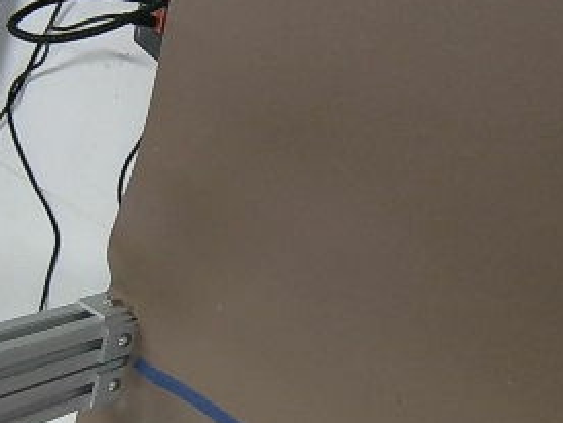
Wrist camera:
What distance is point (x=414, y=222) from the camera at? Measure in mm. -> 475 mm
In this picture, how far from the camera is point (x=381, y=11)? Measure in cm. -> 47.2 cm
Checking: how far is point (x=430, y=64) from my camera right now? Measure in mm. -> 459 mm
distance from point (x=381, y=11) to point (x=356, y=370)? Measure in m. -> 0.188 m
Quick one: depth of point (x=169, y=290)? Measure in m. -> 0.583 m
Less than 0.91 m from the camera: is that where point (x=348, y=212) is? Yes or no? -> yes
